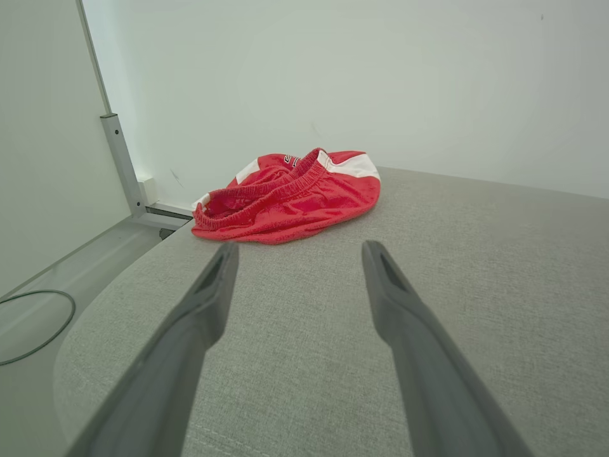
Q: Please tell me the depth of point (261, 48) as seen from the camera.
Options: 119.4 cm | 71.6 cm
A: 71.6 cm
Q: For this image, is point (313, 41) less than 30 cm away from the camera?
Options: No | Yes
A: No
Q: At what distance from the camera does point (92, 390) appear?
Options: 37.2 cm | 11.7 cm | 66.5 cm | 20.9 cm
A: 20.9 cm
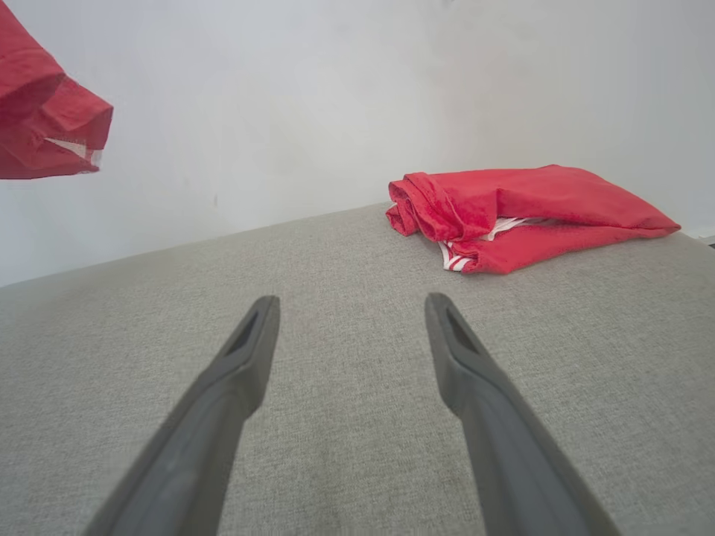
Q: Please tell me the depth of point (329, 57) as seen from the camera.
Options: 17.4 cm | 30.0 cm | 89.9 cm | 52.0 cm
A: 52.0 cm
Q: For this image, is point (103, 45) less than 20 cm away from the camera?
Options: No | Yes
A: No
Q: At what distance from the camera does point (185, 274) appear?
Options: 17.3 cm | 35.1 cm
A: 35.1 cm
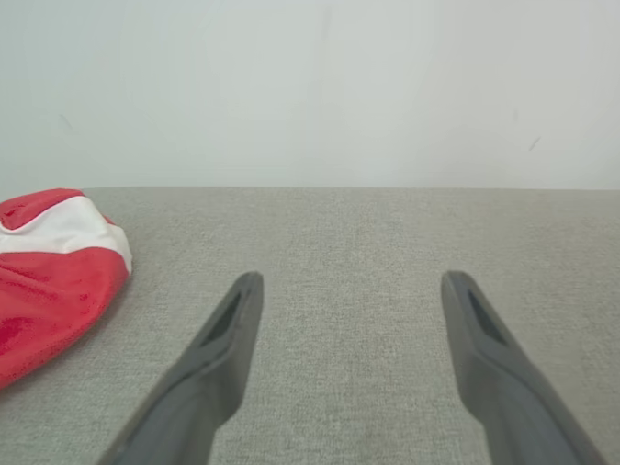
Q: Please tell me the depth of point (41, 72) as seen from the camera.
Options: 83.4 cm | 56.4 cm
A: 56.4 cm
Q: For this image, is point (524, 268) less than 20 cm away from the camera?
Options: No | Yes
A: No
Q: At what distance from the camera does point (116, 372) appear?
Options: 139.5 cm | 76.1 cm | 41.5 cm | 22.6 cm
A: 22.6 cm
